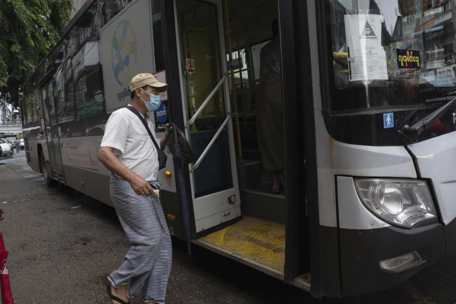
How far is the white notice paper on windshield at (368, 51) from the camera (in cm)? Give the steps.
Opposite edges: (363, 13), (369, 81)
Actual size ≈ 39.1 cm
Size in pixels = √((369 − 363)² + (81 − 13)²) = 68 px
Focal length ≈ 340 px
Distance from the camera = focal length × actual size / size in pixels = 340 × 39.1 / 68 = 195.5 cm
